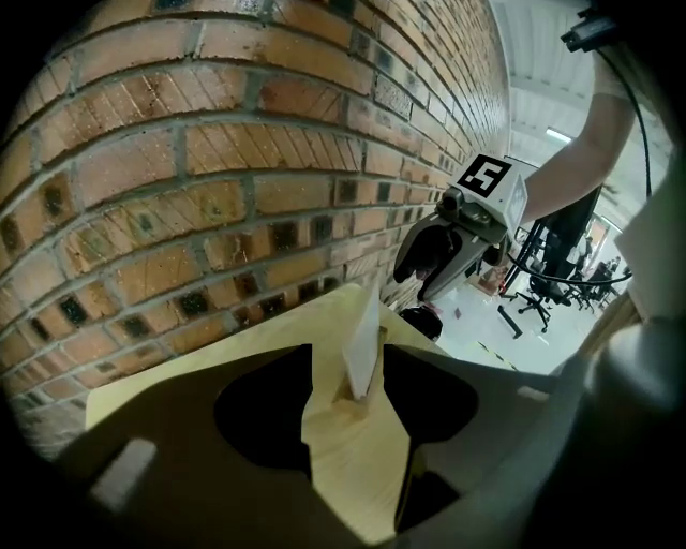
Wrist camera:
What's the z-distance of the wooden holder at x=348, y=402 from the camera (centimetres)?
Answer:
17.2 centimetres.
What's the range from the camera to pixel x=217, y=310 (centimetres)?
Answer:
Its depth is about 19.9 centimetres.
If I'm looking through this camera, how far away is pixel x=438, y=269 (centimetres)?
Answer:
Its depth is about 17.2 centimetres.
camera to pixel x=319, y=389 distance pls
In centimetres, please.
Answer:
Estimated at 18.2 centimetres.
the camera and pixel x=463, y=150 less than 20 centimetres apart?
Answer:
No
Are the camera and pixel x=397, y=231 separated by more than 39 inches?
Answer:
No
